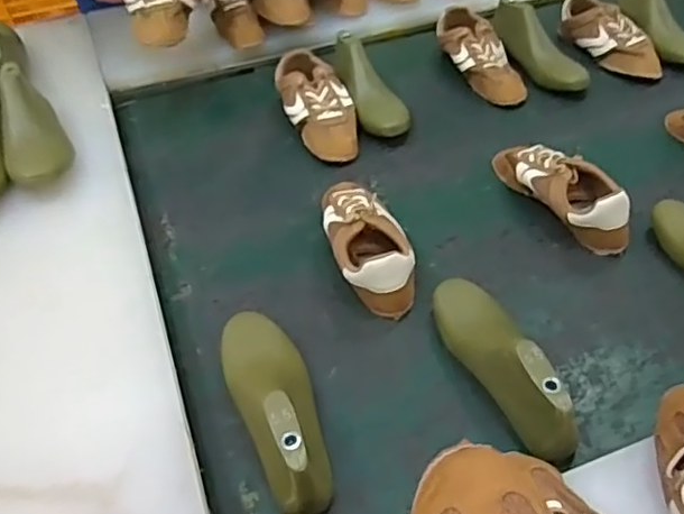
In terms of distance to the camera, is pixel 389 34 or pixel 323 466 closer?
pixel 323 466

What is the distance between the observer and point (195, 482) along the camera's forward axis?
0.589 metres

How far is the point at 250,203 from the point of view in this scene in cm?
92.4

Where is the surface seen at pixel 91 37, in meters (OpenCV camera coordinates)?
(-0.411, -0.362, 1.210)

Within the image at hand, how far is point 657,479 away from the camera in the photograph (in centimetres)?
51.8

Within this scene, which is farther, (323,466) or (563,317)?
(563,317)

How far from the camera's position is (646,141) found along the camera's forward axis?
0.941 metres

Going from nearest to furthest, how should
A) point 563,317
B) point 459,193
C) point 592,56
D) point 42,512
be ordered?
point 42,512
point 563,317
point 459,193
point 592,56

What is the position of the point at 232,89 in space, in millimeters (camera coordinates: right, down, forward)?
(-172, -268, 1143)

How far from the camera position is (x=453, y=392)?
65.5cm

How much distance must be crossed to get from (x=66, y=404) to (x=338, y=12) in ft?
2.616

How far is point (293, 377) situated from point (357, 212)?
210 mm

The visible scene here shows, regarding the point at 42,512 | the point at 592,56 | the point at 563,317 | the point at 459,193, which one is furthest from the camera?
the point at 592,56

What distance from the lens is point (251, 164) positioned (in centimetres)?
100.2

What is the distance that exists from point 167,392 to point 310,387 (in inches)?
5.25

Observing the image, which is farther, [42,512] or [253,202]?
[253,202]

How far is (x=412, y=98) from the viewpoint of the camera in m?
1.091

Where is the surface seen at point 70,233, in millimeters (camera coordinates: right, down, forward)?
(-312, -25, 832)

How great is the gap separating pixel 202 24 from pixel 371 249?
59.4cm

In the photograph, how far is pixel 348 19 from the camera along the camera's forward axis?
1.170m

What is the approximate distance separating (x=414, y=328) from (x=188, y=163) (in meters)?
0.470

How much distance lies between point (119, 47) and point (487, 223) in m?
0.699

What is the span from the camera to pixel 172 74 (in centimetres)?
113.4
